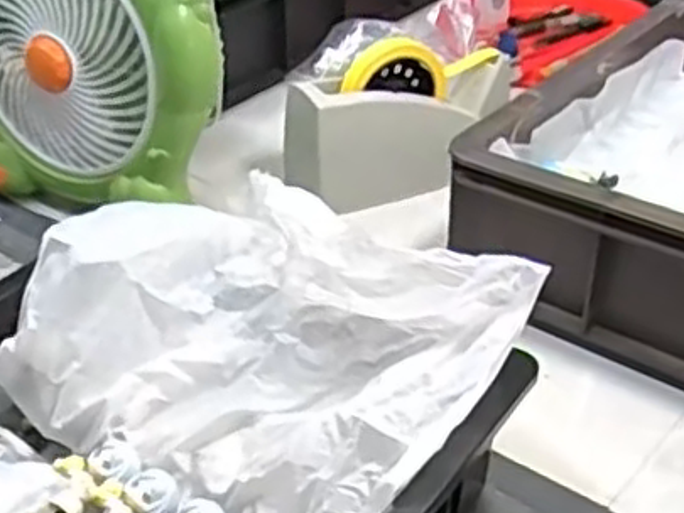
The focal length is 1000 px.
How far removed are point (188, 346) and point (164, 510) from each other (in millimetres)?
110

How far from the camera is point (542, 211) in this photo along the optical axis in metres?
0.63

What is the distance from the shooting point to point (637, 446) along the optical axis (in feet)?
1.90

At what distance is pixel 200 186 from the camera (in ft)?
2.66

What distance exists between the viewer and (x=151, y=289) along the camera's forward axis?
55.3 cm

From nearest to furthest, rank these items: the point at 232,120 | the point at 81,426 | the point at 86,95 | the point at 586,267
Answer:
the point at 81,426 → the point at 586,267 → the point at 86,95 → the point at 232,120

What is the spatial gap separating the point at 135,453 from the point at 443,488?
163 mm

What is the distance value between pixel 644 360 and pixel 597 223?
101mm

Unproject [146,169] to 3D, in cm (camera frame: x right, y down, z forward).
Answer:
(-14.0, -6.2, 72.4)

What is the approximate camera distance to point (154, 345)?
54.9 centimetres

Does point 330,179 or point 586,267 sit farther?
point 330,179

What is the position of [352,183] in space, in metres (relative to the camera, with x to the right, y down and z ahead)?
(0.008, -0.056, 0.773)

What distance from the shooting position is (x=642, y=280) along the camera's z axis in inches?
24.45

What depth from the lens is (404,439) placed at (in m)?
0.45

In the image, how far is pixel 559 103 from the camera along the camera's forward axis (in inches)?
28.68

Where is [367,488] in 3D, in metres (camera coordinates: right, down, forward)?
(0.012, 0.106, 0.449)

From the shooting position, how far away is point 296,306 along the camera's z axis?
1.759 ft

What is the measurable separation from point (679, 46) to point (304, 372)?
20.00 inches

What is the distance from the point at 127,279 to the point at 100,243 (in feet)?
0.09

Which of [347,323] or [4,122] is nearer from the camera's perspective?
[347,323]

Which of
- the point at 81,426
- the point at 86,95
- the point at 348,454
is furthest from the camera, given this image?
the point at 86,95

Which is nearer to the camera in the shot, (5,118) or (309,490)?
(309,490)

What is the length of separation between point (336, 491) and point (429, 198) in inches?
14.91
